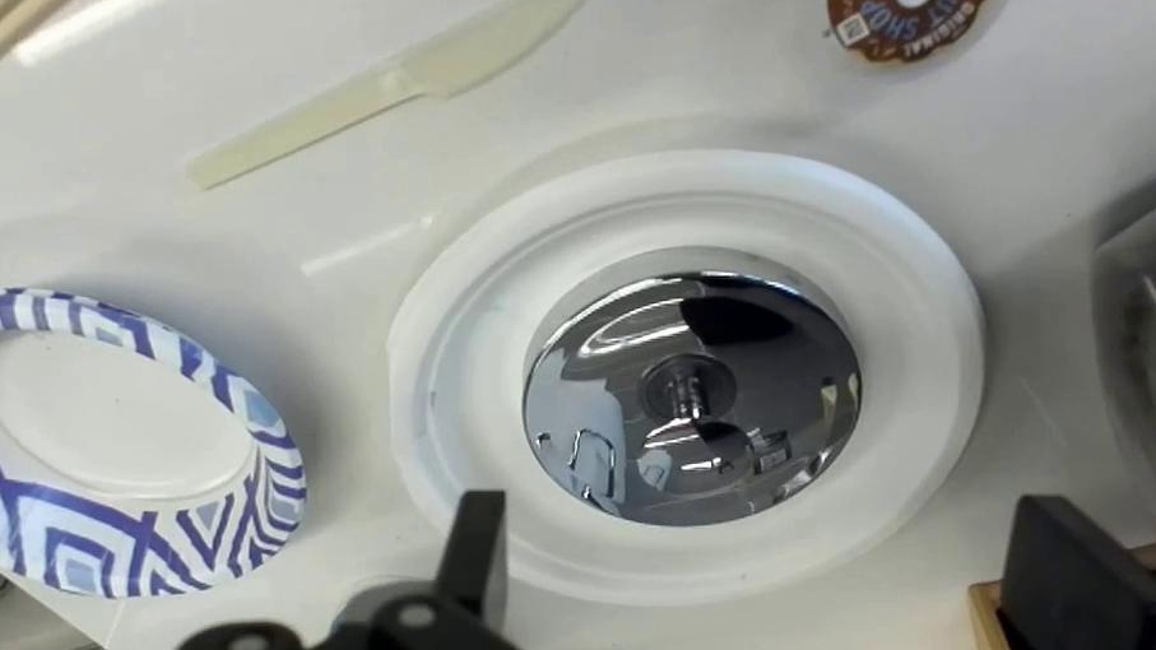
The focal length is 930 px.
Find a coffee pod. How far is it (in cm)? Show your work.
Location: (885, 18)
Edge pixels: (827, 15), (976, 15)
Span in the image = 976 − 827 = 149 px
Physical span ≈ 3.6 cm
Depth = focal length × physical span ÷ span in the image = 930 × 3.6 ÷ 149 = 22.5 cm
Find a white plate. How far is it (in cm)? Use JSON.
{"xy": [463, 389], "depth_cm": 35.8}
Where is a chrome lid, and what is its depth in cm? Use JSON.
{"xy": [692, 433], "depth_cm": 37.5}
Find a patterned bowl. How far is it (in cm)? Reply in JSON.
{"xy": [126, 414], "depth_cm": 36.2}
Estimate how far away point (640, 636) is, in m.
0.48
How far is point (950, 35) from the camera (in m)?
0.23
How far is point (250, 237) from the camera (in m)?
0.32
